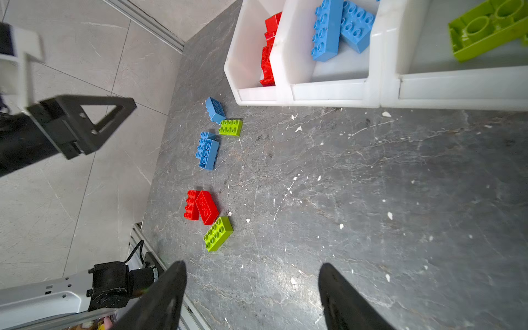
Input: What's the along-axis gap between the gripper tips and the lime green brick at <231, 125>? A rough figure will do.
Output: 13 in
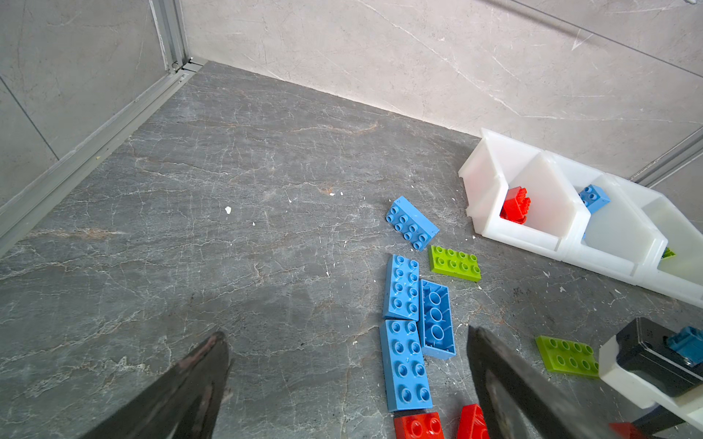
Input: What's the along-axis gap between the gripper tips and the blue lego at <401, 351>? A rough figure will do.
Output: 3 in
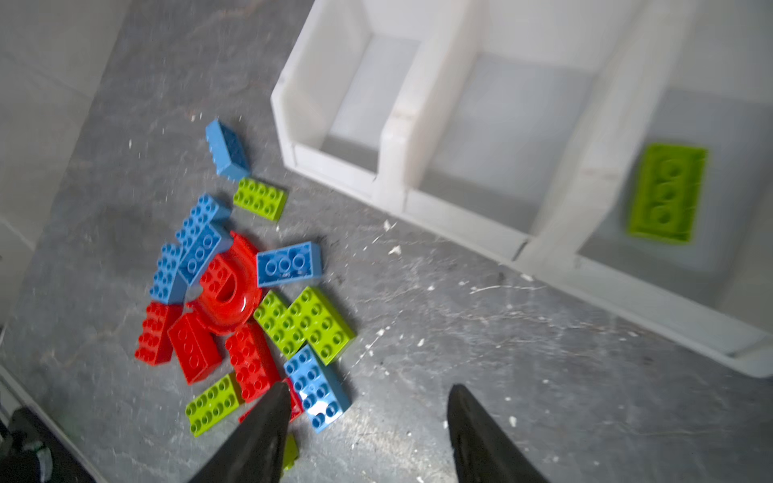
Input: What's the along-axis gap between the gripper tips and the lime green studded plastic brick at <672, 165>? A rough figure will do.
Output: 5 in
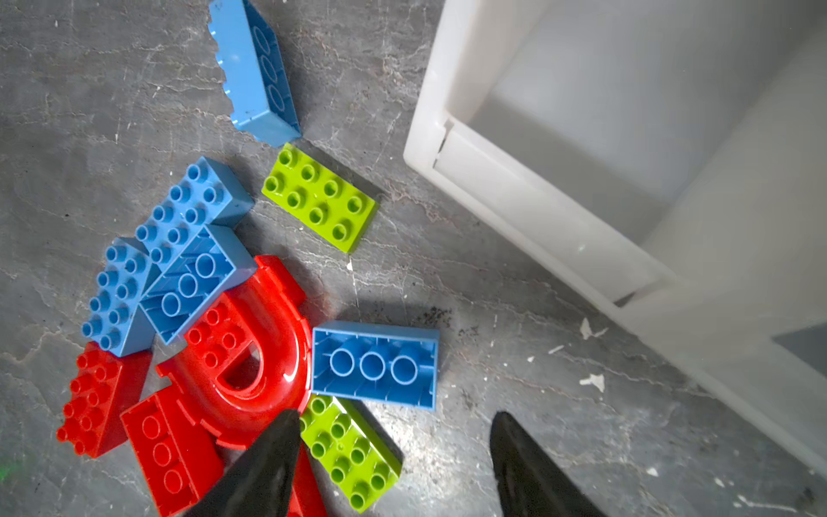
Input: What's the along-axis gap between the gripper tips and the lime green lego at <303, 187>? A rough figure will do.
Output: 4 in
